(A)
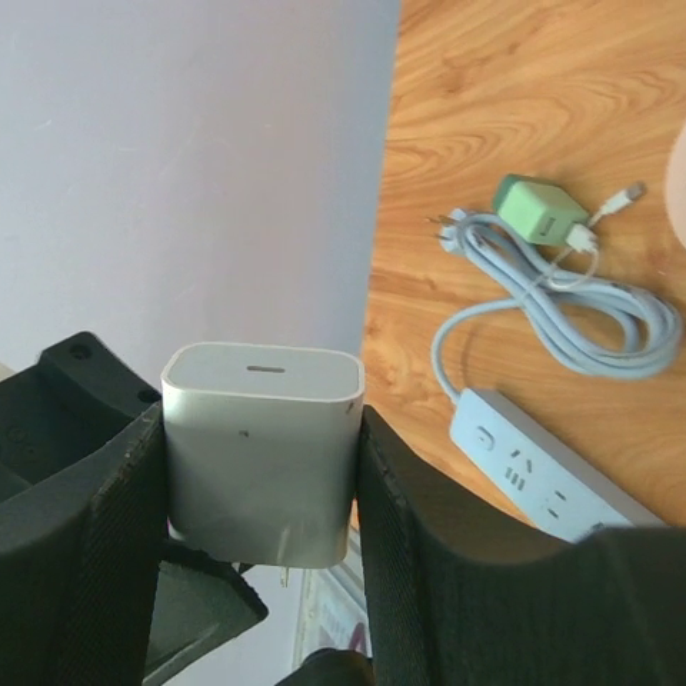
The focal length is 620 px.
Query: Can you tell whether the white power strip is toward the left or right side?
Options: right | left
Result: right
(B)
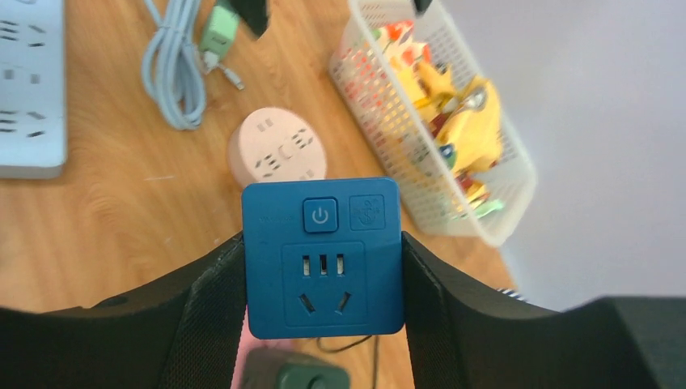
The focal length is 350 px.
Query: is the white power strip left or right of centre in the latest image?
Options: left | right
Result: left
